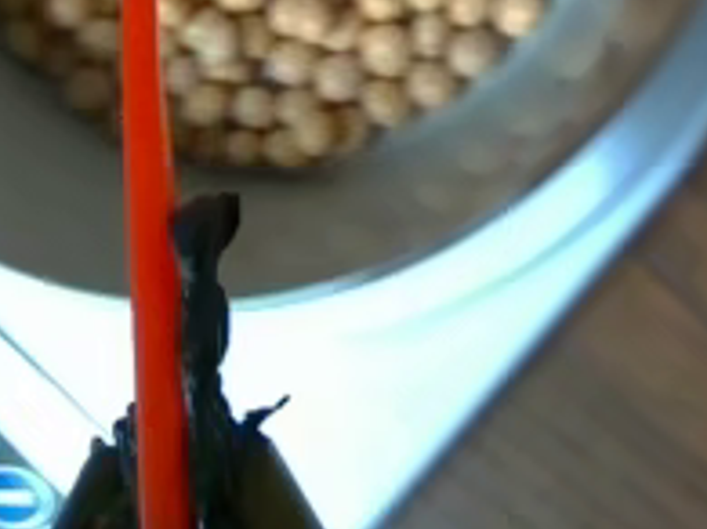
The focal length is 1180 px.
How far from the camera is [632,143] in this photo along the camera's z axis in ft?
0.538

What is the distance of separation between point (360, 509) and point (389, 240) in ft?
0.245

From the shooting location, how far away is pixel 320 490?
191 millimetres

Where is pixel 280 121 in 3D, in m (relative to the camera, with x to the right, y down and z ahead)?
(-0.010, -0.020, 0.163)

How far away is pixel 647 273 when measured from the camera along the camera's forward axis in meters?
0.201

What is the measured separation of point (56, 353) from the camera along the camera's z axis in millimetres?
198

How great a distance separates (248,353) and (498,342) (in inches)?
1.50

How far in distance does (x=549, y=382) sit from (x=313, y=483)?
4.4 cm

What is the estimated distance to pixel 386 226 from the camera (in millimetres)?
135

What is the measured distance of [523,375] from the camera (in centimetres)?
20.7

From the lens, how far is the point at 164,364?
7.7cm

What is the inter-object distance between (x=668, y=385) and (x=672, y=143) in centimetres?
4.7

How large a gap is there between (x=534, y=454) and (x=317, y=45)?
0.279 ft

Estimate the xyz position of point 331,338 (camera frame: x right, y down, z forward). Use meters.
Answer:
(-0.004, 0.011, 0.187)

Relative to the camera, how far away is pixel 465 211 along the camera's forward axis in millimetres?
126

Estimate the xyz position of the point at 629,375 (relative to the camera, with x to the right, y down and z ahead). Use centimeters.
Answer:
(4.3, 1.7, 20.4)

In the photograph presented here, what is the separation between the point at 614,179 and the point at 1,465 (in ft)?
0.374

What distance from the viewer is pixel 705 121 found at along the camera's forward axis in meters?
0.175
